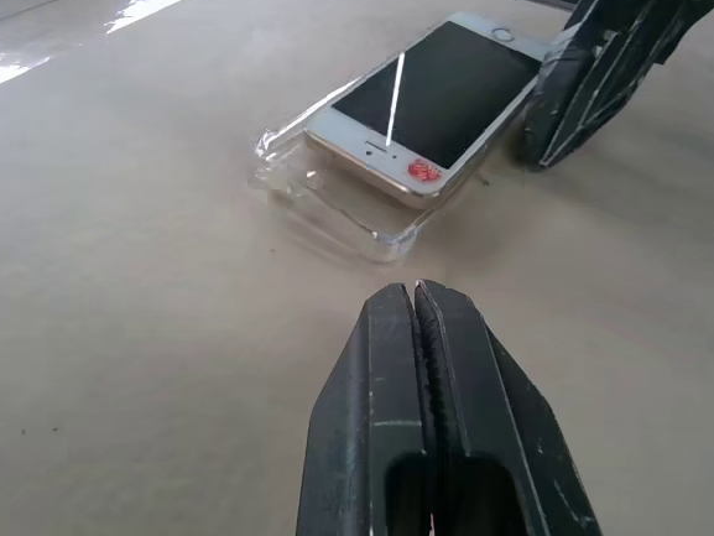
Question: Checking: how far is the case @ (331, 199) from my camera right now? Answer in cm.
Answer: 15 cm.

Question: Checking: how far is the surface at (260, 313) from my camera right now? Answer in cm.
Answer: 12 cm.

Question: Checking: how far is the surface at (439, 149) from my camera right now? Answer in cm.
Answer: 16 cm.

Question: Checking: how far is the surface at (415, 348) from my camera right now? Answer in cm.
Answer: 7 cm.

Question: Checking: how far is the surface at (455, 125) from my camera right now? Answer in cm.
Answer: 17 cm.

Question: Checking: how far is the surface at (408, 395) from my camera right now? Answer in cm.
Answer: 6 cm.

